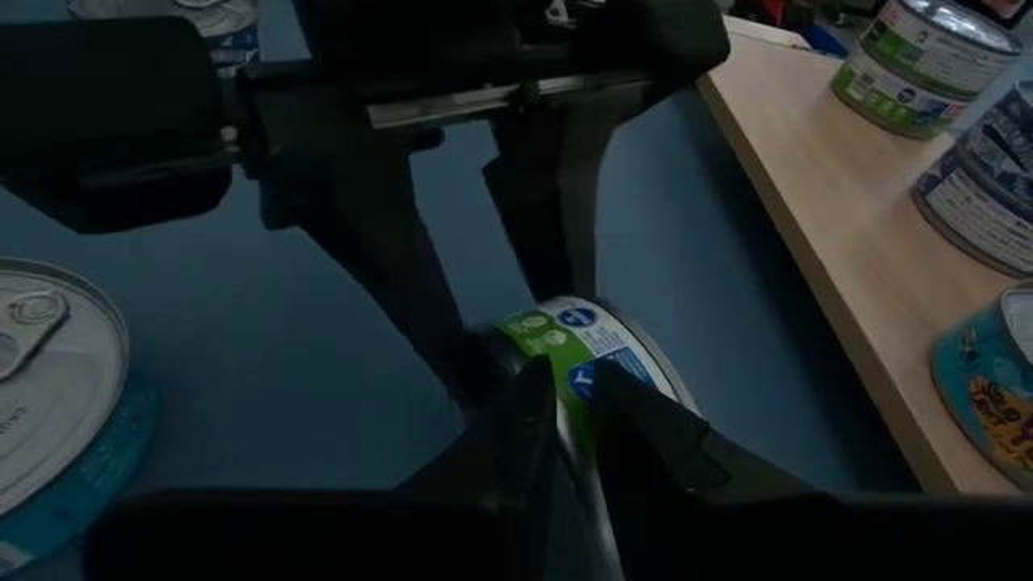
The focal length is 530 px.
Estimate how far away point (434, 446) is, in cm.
18.4
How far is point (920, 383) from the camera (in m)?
0.202
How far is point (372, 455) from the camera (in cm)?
17.7
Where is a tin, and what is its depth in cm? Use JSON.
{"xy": [76, 413], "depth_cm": 13.4}
